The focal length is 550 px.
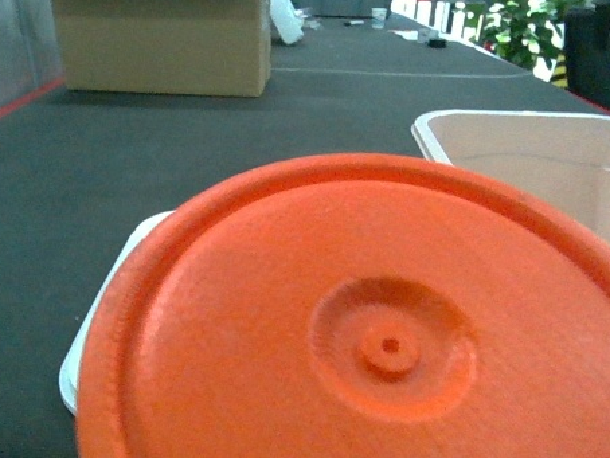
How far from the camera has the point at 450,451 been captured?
6.6 cm

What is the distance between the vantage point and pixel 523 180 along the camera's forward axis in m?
0.58

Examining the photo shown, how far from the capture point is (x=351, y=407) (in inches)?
2.69

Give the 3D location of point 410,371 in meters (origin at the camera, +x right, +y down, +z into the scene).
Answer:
(0.014, 0.019, 0.071)

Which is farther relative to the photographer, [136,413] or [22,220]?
[22,220]

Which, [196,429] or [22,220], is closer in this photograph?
[196,429]

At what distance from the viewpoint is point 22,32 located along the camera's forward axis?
1229 millimetres

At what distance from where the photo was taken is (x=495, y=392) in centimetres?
7.1

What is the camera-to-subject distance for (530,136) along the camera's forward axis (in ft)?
1.87

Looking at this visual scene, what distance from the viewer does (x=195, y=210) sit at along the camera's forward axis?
0.08 meters

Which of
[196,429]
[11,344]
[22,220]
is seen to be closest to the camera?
[196,429]

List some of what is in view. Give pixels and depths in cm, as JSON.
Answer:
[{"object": "orange round plastic disc", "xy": [387, 348], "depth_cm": 7.2}]

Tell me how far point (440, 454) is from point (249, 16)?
121.0 cm

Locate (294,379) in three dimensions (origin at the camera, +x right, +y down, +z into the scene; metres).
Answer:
(-0.001, 0.020, 0.070)

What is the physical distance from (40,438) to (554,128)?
0.54 metres

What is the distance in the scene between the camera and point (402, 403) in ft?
0.23

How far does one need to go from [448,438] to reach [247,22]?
1.21 m

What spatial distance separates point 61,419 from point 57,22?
3.476 ft
